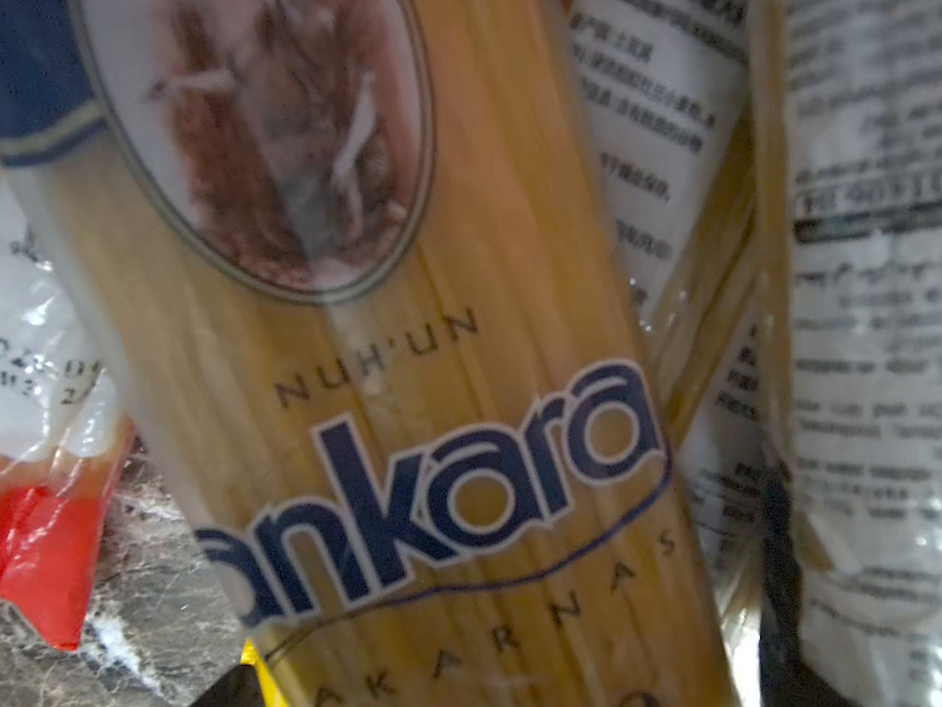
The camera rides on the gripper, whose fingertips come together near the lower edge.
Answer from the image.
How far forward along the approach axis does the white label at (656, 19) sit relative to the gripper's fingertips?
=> Close to 3.8 centimetres.
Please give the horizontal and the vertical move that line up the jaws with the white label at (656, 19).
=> I'd say 2.3 centimetres right and 9.9 centimetres up.
